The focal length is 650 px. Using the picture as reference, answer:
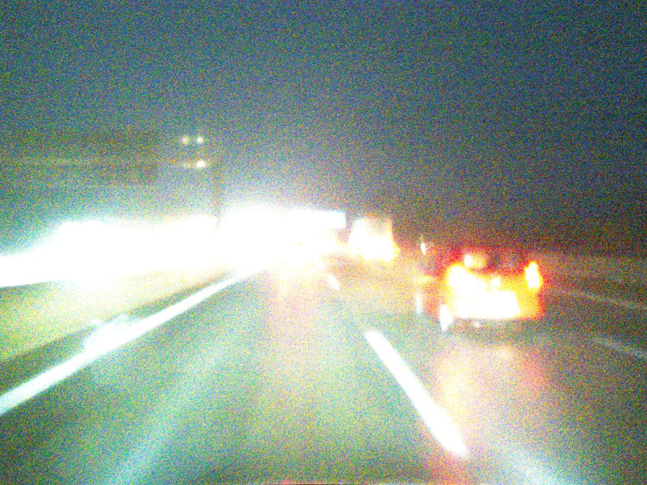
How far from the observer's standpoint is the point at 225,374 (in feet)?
25.0

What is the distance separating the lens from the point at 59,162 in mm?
38870

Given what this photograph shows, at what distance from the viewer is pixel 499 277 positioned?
9.59 m

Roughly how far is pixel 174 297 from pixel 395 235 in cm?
4723

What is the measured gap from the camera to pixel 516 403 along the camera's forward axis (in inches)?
251

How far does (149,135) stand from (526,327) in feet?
113

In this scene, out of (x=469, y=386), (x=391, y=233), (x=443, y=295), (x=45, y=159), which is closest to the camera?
(x=469, y=386)

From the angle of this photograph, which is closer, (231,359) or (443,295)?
(231,359)

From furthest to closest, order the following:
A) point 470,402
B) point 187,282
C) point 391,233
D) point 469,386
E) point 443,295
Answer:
1. point 391,233
2. point 187,282
3. point 443,295
4. point 469,386
5. point 470,402

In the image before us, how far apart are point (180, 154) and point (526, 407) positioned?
35.1m

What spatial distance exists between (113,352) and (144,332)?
1808 millimetres

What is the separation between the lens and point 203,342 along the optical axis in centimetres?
981

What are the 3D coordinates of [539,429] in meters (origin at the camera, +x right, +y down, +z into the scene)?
(1.86, 1.53, 5.68)

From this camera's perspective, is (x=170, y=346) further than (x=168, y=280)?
No

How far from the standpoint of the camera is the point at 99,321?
11.7m

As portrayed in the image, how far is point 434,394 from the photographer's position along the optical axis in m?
6.46

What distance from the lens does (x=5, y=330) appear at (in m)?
8.42

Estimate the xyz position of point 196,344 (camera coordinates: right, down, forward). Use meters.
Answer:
(-1.89, 1.45, 9.69)

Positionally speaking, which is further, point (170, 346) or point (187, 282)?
point (187, 282)

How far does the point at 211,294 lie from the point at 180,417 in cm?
1334

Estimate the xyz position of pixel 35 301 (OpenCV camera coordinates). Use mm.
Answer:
(-4209, 822, 9458)

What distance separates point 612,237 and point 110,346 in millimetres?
28455

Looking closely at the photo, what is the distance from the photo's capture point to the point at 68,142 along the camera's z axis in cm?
4007
